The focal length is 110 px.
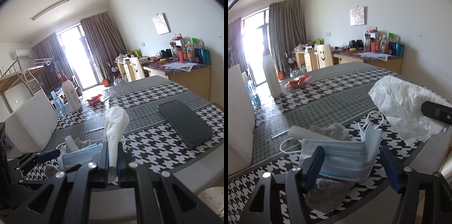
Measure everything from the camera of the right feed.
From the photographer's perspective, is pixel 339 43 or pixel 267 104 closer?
pixel 267 104

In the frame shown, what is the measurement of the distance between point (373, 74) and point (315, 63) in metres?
1.526

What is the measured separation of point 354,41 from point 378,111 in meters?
1.256

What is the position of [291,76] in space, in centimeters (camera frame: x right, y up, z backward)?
(-112.9, 82.5, -227.0)

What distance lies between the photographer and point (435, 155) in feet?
0.396

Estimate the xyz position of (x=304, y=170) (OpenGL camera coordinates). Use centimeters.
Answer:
(-2.9, -4.4, -7.2)

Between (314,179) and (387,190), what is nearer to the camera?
(314,179)

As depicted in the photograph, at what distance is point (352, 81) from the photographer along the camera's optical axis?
36.0cm

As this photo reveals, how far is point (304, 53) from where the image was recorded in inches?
68.48

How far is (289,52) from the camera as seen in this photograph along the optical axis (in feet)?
9.443

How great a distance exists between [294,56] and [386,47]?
2.706 m

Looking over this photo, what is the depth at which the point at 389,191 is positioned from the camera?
9.9 centimetres

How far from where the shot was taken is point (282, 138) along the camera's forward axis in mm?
185

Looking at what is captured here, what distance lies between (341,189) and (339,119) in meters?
0.136

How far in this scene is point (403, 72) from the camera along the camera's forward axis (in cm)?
97.6

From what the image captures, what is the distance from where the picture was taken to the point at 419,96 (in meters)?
0.106

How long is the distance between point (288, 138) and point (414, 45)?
1186mm

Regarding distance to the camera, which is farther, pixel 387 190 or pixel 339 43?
pixel 339 43

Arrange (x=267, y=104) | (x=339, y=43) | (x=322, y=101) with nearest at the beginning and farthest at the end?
(x=322, y=101) < (x=267, y=104) < (x=339, y=43)

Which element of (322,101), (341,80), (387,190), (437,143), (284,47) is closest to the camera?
(387,190)

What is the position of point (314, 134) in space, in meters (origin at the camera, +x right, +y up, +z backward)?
(-0.041, -0.036, -0.167)

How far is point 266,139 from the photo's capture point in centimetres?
18.4

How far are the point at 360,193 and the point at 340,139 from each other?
8.5cm
